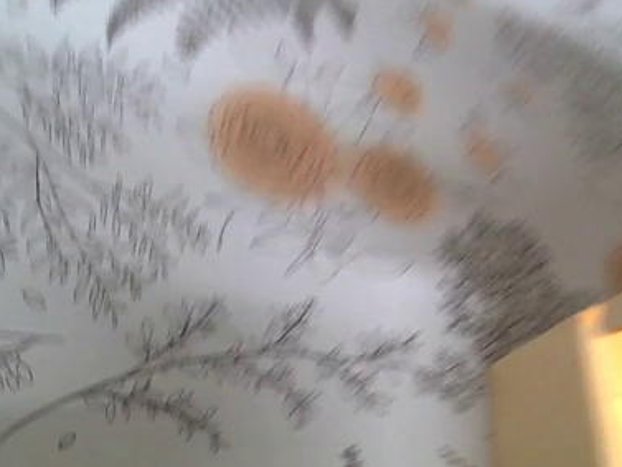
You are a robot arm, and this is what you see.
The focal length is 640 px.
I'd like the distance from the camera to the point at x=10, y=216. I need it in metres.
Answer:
0.154
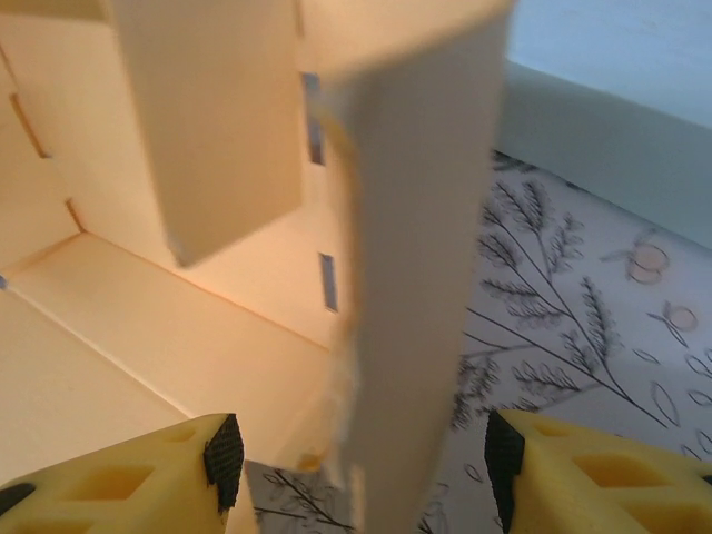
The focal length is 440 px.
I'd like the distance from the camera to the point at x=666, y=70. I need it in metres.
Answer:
0.111
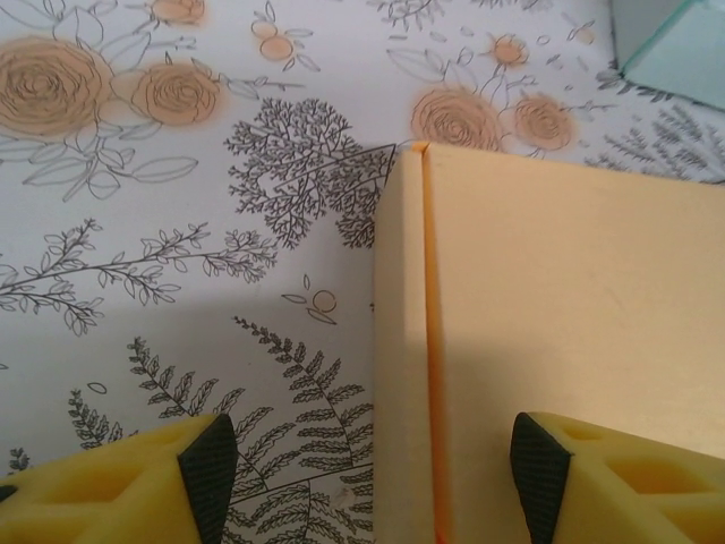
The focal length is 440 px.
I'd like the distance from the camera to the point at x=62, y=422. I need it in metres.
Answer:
0.116
